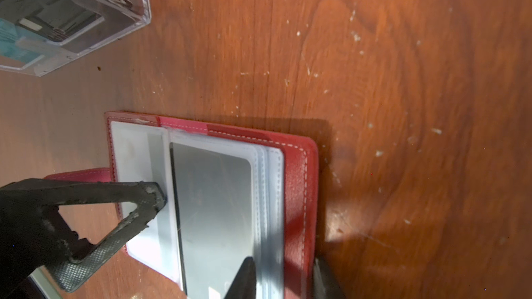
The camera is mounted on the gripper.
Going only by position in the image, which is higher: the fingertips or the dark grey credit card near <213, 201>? the dark grey credit card near <213, 201>
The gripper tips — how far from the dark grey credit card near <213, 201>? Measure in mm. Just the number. 41
